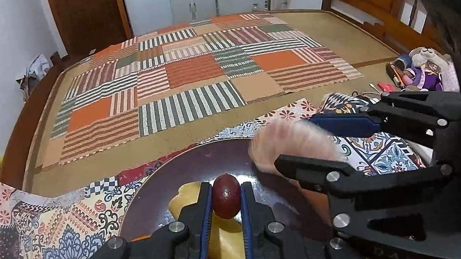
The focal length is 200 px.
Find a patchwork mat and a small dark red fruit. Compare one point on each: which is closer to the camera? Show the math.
Patchwork mat: pixel (195, 79), depth ≈ 61.2 cm
Small dark red fruit: pixel (226, 201), depth ≈ 10.6 cm
Depths: 10.6 < 61.2
Answer: small dark red fruit
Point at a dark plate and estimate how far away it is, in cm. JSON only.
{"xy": [227, 152], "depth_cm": 18.3}
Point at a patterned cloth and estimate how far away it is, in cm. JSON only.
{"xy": [63, 220], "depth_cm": 16.1}
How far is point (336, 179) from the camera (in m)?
0.086
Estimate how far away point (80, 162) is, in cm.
42.9
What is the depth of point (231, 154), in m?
0.183
